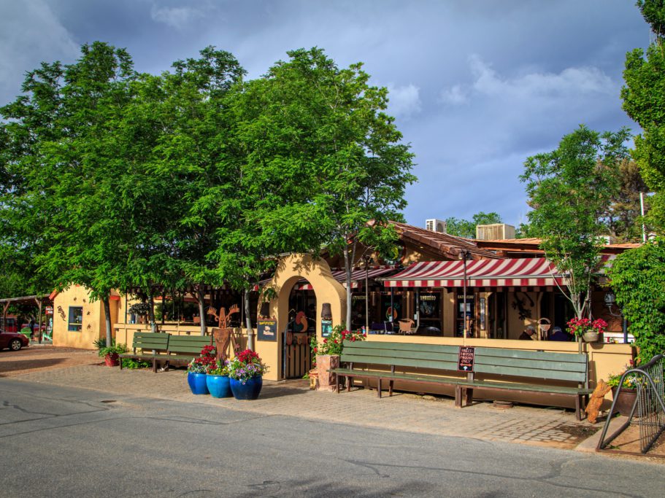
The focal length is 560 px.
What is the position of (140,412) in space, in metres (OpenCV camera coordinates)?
(-3.51, 2.99, 10.36)

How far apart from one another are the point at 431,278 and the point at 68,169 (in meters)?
12.5

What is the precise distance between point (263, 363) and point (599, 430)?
873cm

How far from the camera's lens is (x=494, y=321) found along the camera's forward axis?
18.0m

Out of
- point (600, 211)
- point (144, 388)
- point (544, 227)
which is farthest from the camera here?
point (600, 211)

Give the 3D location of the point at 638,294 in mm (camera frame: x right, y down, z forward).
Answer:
(5085, 752, 9236)

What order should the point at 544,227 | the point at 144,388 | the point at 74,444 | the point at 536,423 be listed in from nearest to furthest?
the point at 74,444 < the point at 536,423 < the point at 544,227 < the point at 144,388

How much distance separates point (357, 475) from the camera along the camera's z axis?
6.09m

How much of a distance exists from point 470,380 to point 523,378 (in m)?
1.00

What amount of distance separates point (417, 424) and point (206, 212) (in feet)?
27.3

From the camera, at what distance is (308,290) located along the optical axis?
69.8 ft

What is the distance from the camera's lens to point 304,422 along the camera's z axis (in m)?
9.28

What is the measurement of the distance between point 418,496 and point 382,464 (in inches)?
49.5

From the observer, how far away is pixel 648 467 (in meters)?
6.30

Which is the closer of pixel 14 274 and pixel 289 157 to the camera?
pixel 289 157

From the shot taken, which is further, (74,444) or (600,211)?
(600,211)

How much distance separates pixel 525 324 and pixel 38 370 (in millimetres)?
15589

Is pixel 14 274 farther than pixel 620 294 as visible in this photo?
Yes

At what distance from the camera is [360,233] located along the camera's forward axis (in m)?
13.0

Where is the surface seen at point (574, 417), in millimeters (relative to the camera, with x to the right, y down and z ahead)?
(4107, 2857, 9437)

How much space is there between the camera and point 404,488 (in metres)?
5.56

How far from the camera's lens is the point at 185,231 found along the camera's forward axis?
15937mm

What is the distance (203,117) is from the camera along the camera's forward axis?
1801 cm
